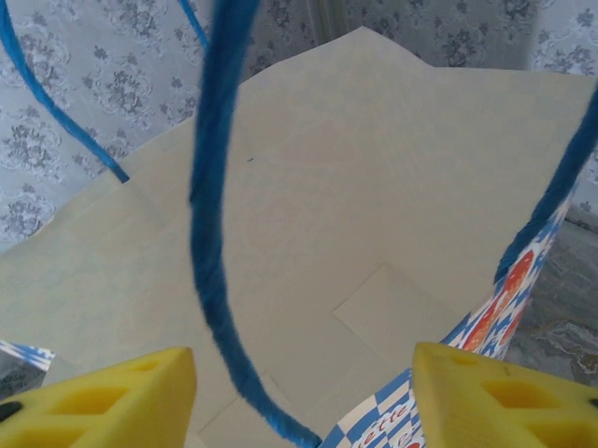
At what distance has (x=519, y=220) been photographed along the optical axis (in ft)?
0.767

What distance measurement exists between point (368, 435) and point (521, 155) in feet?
0.557

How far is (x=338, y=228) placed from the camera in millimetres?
356

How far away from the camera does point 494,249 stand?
271 millimetres

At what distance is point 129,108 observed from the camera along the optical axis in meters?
0.427

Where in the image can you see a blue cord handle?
(210, 187)

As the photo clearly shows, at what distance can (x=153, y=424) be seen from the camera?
0.070 metres

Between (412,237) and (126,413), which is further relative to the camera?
(412,237)

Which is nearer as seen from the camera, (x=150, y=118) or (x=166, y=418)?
(x=166, y=418)

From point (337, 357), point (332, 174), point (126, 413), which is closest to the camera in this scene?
point (126, 413)

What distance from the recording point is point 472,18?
1.241ft

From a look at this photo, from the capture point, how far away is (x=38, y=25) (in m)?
0.343

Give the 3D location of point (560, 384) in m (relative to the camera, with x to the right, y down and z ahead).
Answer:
(0.049, 0.030, 0.068)

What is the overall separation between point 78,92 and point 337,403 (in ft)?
1.377

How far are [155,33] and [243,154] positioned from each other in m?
0.264

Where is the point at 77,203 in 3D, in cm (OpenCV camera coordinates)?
(-11.6, -1.1, 18.9)

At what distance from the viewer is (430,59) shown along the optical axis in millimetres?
451

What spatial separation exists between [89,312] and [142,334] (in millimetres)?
50
